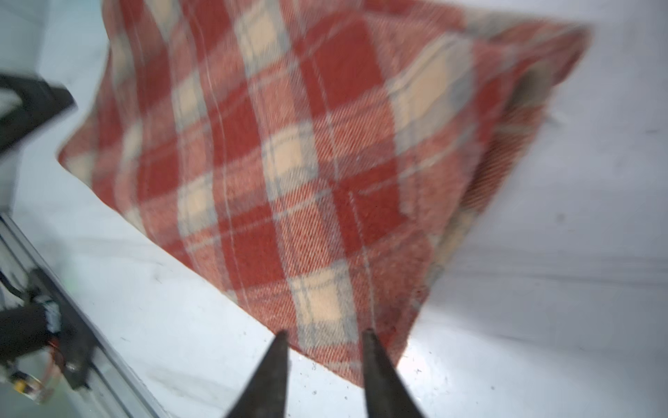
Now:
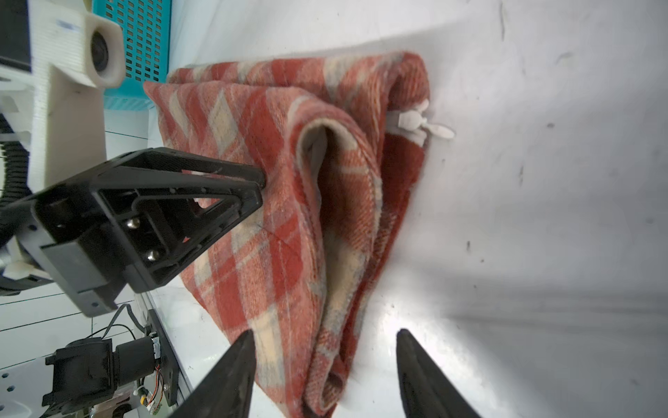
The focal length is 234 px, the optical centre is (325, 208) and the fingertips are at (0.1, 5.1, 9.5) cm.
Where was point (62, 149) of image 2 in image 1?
out of view
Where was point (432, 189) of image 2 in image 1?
[534, 166]
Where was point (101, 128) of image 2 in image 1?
out of view
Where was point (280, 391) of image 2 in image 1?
[341, 350]
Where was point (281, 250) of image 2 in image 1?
[355, 202]
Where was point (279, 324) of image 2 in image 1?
[350, 280]
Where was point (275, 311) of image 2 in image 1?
[344, 267]
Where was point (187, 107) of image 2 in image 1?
[192, 5]
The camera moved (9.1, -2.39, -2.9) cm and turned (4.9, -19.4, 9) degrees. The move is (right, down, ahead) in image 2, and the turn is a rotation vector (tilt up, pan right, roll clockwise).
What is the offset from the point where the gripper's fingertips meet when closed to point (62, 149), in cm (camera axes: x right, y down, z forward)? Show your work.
Match in image 1: out of view, so can't triangulate
Estimated depth ~ 12.4 cm
Right of the camera = (x - centre x) * depth / focal length = (62 - 325) * 12.4 / 234 = -13.9 cm
Down from the camera = (y - centre y) * depth / focal length = (149 - 208) * 12.4 / 234 = -3.1 cm
From the fingertips = (right, down, depth) - fingertips = (-13.9, -3.1, 12.4) - (0.1, 5.1, 9.5) = (-14.0, -8.2, 2.9) cm
Would closing now pinch that exact spot? no
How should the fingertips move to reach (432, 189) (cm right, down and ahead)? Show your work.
Match in image 1: (534, 166)
Lens distortion: small
Corrected for the turn = (534, 166) rotated by (-4.9, 19.4, -9) degrees = (724, 114)
Parallax in x = 724 - 432 = 292 px
Pixels from centre = 724 - 325 = 399 px
Depth = (focal length * move right - pixels from centre * move ahead) / parallax = (234 * 9.1 - 399 * (-2.9)) / 292 = (2129.4 - (-1157.1)) / 292 = 3286.5 / 292 = 11.3 cm
Right of the camera = (x - centre x) * depth / focal length = (432 - 325) * 11.3 / 234 = 5.2 cm
Down from the camera = (y - centre y) * depth / focal length = (189 - 208) * 11.3 / 234 = -0.9 cm
From the fingertips = (right, down, depth) - fingertips = (5.2, -0.9, 11.3) - (0.1, 5.1, 9.5) = (5.1, -6.0, 1.8) cm
Would closing now pinch that exact spot? no
